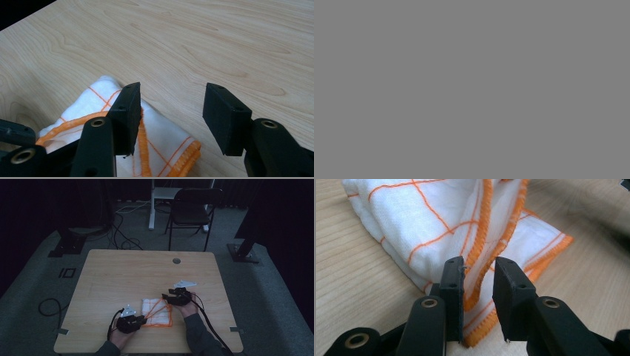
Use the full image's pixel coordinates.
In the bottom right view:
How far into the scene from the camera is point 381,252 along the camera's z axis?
125 mm

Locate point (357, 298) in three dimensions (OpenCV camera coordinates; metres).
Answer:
(-0.066, 0.018, 0.104)

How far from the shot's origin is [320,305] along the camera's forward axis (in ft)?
0.314

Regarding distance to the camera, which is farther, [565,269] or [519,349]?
[565,269]

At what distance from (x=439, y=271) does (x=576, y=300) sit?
0.401 feet

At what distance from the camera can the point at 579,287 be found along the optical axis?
0.567 ft

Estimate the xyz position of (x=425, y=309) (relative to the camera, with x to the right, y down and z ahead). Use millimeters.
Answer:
(-17, 14, 65)

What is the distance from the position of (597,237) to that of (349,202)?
25.5 cm

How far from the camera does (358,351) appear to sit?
0.166 feet

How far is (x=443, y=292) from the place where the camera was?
0.235 feet

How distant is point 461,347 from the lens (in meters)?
0.110

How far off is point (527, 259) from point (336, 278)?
5.14 inches

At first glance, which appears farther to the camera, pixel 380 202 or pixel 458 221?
pixel 458 221

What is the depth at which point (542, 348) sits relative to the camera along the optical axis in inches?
2.45

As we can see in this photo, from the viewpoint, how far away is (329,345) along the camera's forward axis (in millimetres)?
88

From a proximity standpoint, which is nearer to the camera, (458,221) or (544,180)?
(458,221)

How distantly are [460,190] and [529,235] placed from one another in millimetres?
69

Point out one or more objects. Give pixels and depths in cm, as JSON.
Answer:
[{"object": "cloth", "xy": [419, 218], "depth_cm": 11.9}]
